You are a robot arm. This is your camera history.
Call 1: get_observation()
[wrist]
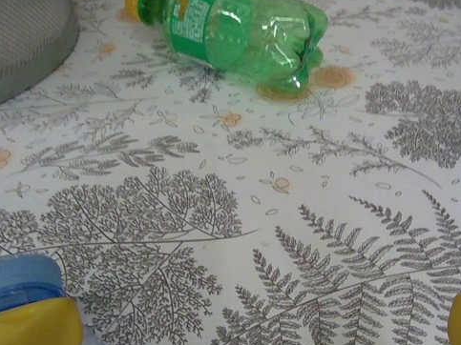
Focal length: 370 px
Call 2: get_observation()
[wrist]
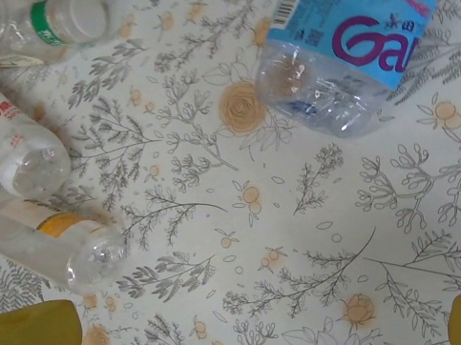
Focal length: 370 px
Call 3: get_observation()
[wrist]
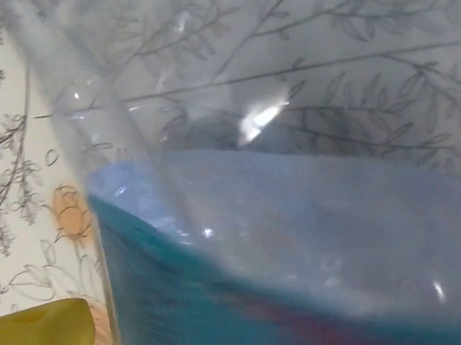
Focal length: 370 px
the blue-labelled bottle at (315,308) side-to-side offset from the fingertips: 14 mm to the right.
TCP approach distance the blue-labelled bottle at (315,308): 9 mm.
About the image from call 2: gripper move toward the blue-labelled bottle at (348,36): 46 mm to the right, 55 mm up and 134 mm forward.
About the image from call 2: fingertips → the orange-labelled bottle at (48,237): 263 mm.
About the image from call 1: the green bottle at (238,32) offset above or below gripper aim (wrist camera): 53 mm up.
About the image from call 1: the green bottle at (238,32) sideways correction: 14 mm to the left.
